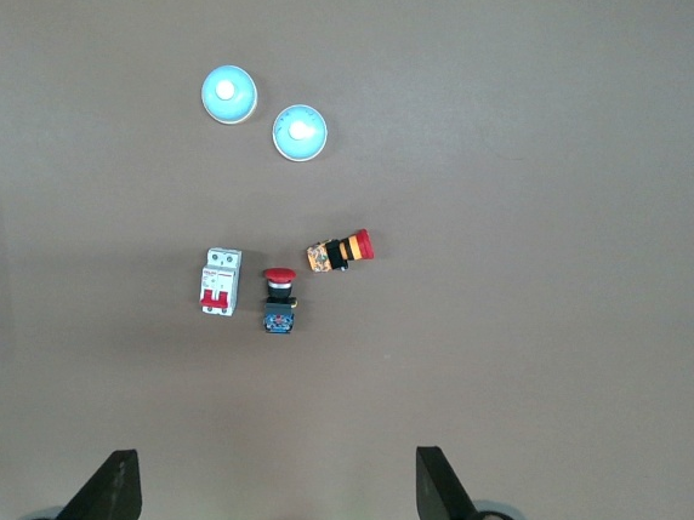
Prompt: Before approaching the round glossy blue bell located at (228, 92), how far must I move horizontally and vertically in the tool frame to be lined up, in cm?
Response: 7 cm left and 23 cm up

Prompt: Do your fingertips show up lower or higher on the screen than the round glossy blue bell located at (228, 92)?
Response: lower

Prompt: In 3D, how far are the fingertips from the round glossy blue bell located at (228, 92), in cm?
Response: approx. 45 cm

